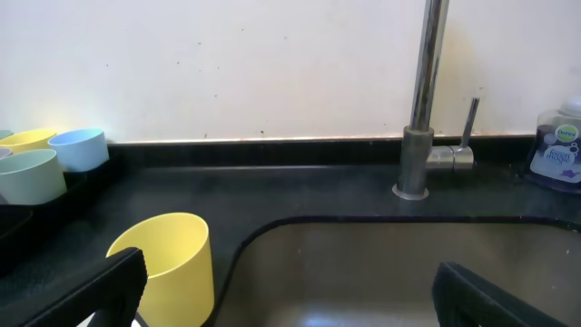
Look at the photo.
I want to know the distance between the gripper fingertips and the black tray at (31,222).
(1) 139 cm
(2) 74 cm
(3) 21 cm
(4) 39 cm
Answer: (4)
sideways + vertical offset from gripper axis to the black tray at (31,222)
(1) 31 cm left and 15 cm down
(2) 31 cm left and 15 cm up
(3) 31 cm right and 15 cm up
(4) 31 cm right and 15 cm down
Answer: (1)
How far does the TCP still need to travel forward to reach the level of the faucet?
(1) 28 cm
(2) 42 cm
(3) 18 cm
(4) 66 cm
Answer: (1)
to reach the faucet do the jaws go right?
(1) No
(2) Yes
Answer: (2)
